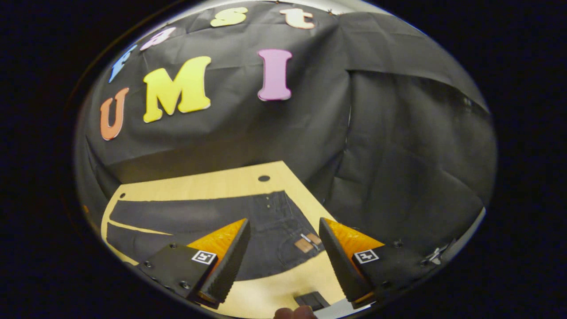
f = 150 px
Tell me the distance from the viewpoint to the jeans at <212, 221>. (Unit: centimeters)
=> The camera is 36.5 centimeters from the jeans at <212, 221>.
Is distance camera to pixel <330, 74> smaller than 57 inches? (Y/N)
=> Y
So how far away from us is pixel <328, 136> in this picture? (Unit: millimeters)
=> 778 millimeters.
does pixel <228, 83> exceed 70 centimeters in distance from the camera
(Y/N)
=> N
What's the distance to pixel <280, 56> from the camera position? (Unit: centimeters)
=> That's 51.5 centimeters.
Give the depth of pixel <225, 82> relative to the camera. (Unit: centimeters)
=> It's about 48.8 centimeters away.
